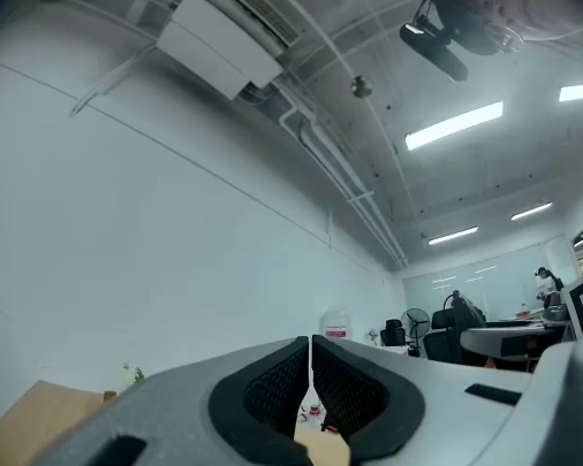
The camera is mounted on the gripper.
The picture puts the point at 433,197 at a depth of 3.28 m.
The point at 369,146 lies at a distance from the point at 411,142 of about 1.21 m.
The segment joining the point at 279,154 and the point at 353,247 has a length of 1.79 m.
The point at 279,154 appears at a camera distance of 1.98 m.
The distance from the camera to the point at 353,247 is 2.72 m.
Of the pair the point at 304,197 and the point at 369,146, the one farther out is the point at 369,146.
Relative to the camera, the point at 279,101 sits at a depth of 1.73 m.
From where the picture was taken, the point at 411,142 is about 1.48 m away.
